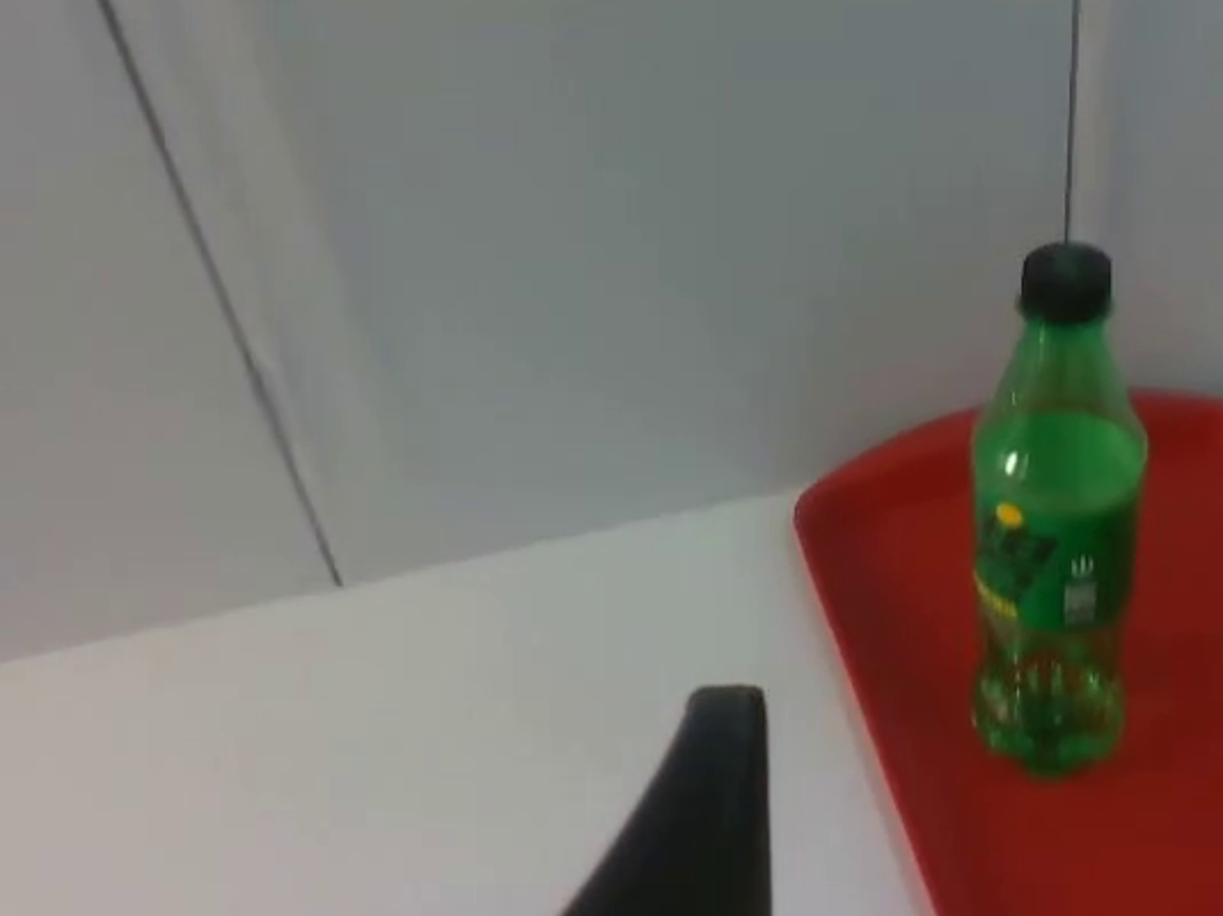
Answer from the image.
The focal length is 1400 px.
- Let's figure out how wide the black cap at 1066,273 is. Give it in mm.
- 27 millimeters.
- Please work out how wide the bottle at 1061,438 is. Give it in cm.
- 5.5 centimeters.
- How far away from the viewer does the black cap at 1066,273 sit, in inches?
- 17.8 inches.
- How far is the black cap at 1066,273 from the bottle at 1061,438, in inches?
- 2.4 inches.
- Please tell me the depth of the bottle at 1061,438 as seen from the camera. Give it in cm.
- 48.1 centimeters.
